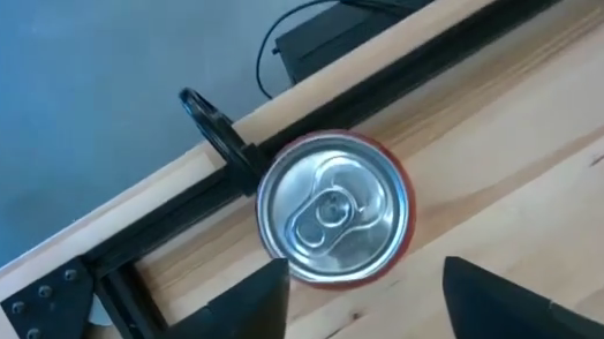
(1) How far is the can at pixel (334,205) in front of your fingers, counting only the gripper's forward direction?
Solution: 3.1 cm
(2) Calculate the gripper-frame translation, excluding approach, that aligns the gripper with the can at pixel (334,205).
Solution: Left by 1.1 cm, then up by 1.1 cm
